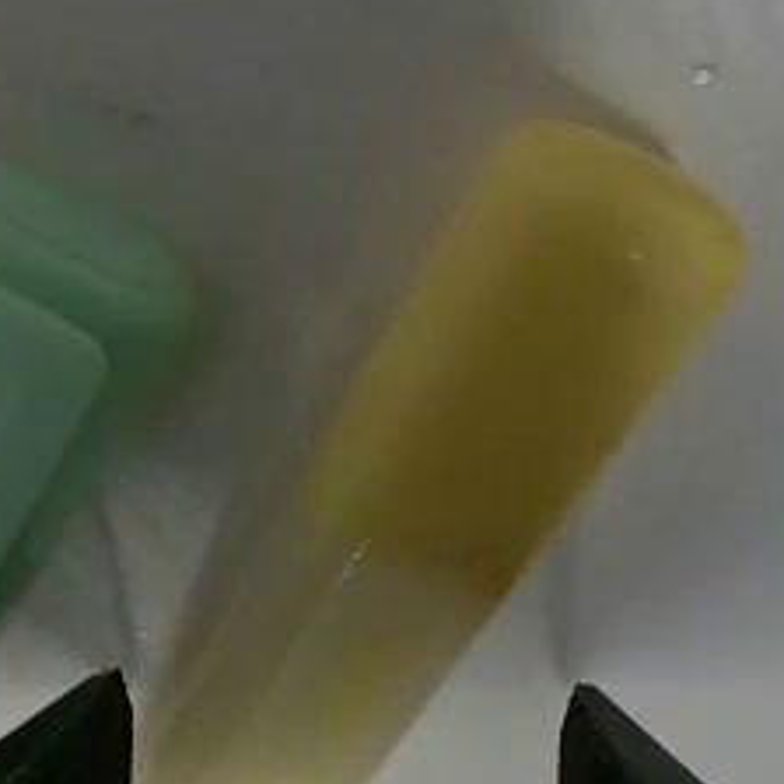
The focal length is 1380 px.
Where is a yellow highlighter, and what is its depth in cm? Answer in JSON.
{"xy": [575, 278], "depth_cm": 11.5}
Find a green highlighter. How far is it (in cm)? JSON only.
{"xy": [36, 327], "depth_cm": 11.9}
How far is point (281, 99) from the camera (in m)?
0.114
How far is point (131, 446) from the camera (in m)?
0.135
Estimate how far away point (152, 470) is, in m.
0.137
